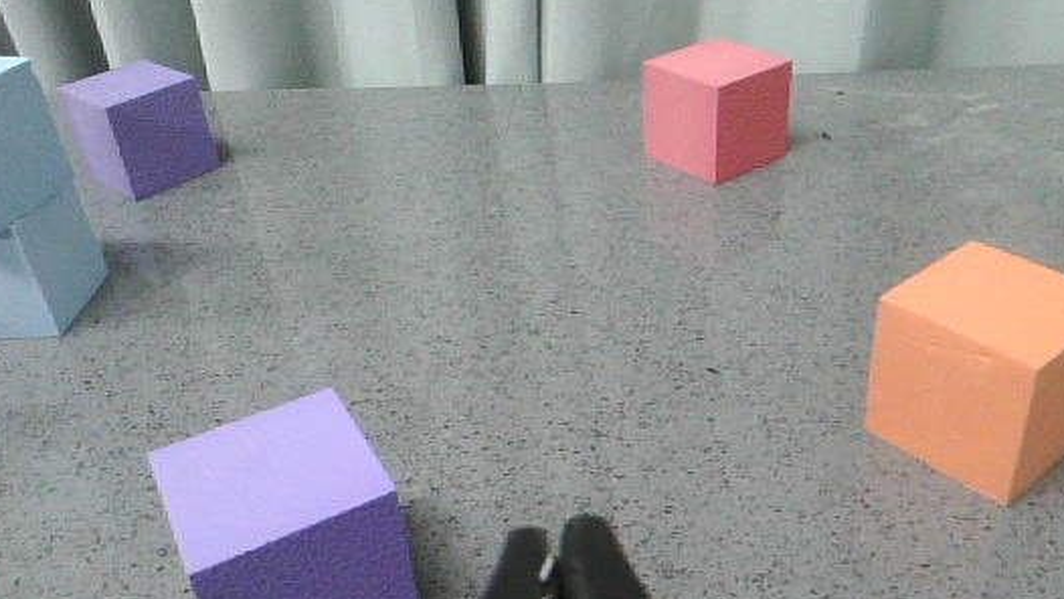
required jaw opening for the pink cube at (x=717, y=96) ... 8 centimetres
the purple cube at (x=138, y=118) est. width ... 8 centimetres
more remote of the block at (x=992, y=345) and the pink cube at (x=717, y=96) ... the pink cube
